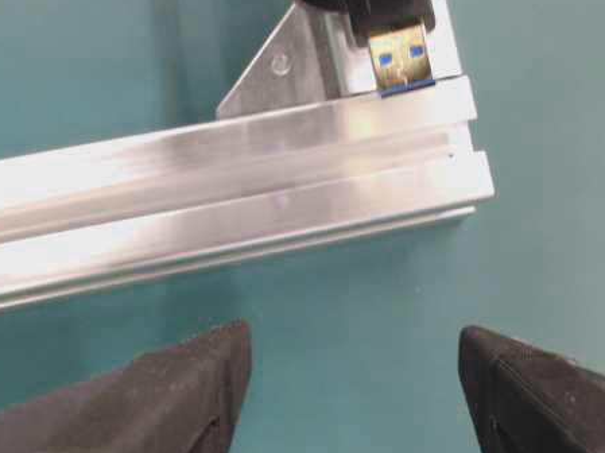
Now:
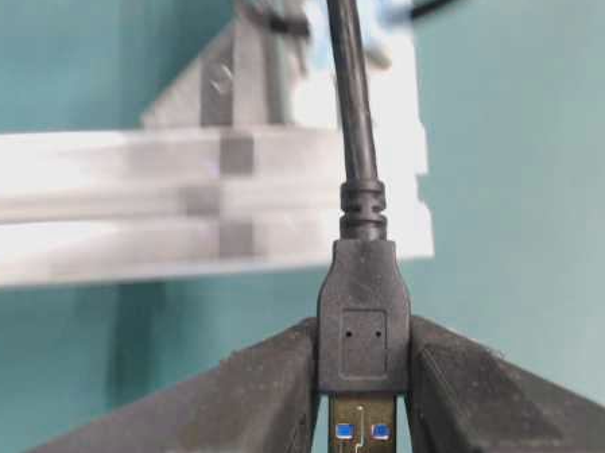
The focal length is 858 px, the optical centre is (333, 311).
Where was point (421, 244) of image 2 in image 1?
[479, 187]
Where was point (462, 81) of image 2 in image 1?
[504, 44]
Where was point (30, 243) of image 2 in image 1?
[132, 227]
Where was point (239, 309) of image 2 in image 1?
[324, 277]
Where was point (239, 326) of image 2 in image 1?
[326, 293]
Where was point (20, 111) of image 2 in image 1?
[110, 125]
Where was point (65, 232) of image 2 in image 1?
[161, 214]
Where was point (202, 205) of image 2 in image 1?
[279, 176]
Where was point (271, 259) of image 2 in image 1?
[346, 215]
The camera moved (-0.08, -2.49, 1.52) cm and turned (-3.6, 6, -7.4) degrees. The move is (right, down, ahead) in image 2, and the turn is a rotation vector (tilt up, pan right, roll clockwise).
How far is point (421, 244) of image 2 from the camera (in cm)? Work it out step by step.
In image 1: (479, 187)
Lens distortion: small
Without the rotation = (479, 187) rotated by (3.6, -6, 7.4) degrees = (407, 148)
Disparity in y = 148 - 244 = -96 px
Pixels from centre = 148 - 311 = -163 px
Depth = (focal length · move down - pixels from centre · move ahead) / disparity = (858 · (-2.49) - (-163) · 1.52) / (-96) = (-2136.42 - (-247.76)) / (-96) = -1888.66 / (-96) = 19.7 cm
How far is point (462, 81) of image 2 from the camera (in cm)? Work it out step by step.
In image 1: (504, 44)
Lens distortion: small
Without the rotation = (504, 44) rotated by (3.6, -6, 7.4) degrees = (451, 8)
Disparity in y = 8 - 81 = -73 px
Pixels from centre = 8 - 311 = -303 px
Depth = (focal length · move down - pixels from centre · move ahead) / disparity = (858 · (-2.49) - (-303) · 1.52) / (-73) = (-2136.42 - (-460.56)) / (-73) = -1675.86 / (-73) = 23.0 cm
